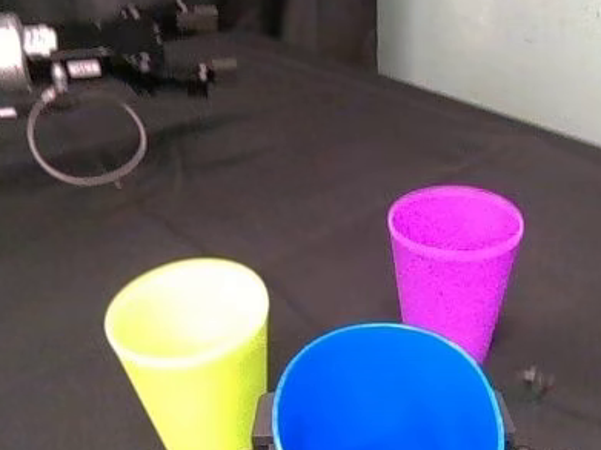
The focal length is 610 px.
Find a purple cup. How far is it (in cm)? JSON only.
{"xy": [457, 261], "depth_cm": 25.7}
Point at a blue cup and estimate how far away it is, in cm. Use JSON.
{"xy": [381, 435], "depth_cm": 18.7}
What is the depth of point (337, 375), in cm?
17.8
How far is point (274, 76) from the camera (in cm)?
75.3
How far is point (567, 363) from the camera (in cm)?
31.7
